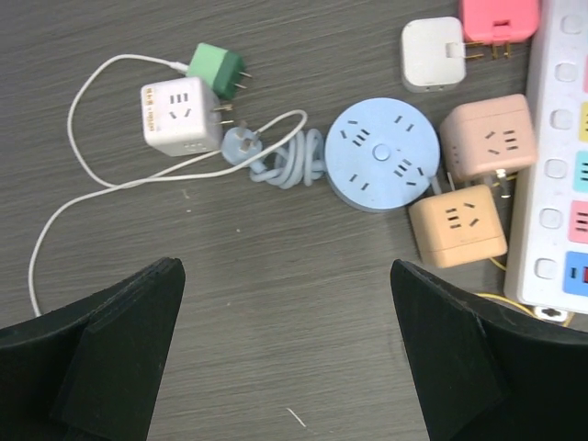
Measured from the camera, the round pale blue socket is 0.315 meters away.
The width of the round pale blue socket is 0.100 meters.
